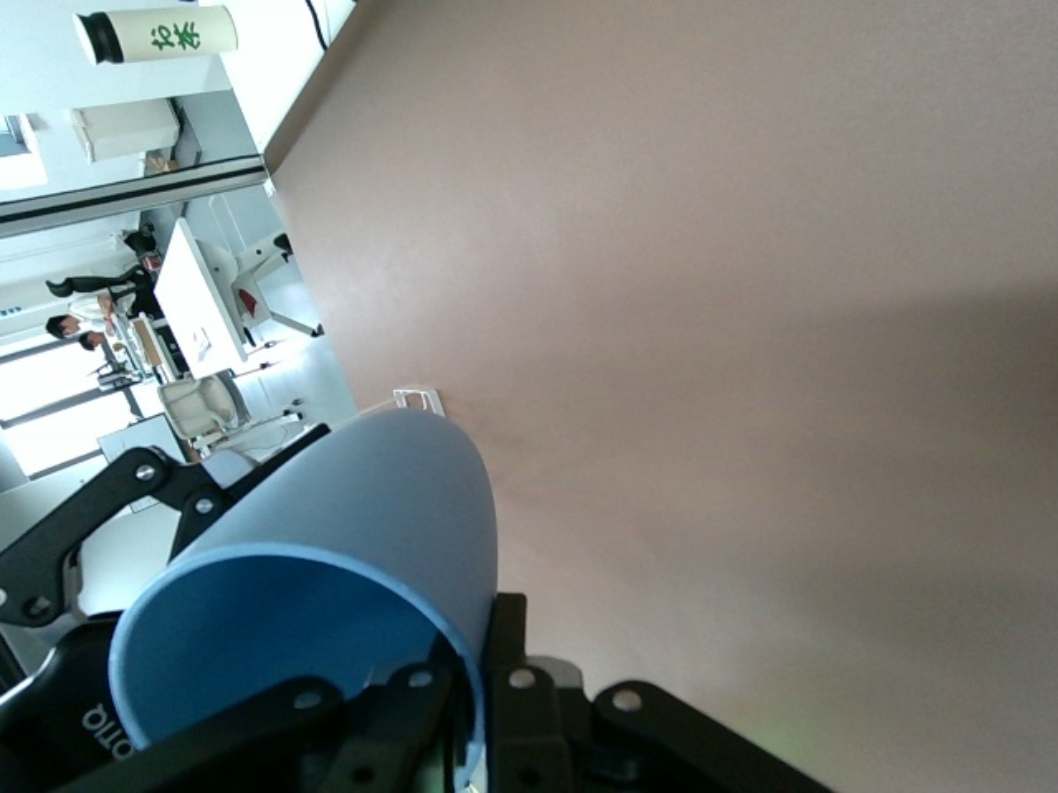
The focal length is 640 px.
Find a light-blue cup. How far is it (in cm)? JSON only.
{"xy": [281, 587], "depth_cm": 18.5}
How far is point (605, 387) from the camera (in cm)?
61.5
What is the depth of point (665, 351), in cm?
53.3
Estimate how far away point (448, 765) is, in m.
0.115
